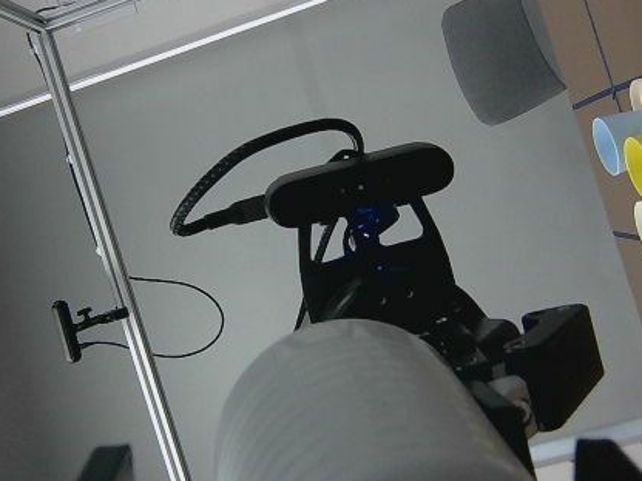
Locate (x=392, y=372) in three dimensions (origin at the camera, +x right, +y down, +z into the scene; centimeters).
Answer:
(1.6, 2.9, 16.0)

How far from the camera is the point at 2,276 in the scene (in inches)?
107.96

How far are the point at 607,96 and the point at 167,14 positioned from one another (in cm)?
194.0

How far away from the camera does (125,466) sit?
0.461 ft

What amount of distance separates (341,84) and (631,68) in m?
1.684

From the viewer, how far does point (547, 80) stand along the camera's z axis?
6.713ft

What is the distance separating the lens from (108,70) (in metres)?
2.669

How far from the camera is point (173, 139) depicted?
266.6 centimetres

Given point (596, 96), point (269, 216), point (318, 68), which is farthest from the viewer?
point (318, 68)

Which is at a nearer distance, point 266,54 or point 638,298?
point 638,298

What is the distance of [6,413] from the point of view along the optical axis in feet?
9.149

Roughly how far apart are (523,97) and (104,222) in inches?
50.35

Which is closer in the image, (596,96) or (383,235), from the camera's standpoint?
(383,235)

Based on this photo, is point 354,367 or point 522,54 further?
point 522,54

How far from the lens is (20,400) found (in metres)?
2.778

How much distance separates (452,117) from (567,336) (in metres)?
2.384

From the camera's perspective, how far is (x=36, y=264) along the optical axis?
272.4cm

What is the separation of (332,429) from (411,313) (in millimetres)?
169

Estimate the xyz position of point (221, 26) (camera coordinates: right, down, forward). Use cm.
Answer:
(-37.0, -79.4, 261.7)

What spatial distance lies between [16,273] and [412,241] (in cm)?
267.7

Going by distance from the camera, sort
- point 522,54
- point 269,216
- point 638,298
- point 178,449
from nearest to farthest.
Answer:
point 269,216, point 638,298, point 178,449, point 522,54

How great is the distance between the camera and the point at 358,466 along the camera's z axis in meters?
0.128

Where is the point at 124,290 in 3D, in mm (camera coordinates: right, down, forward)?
(-387, 99, 1409)
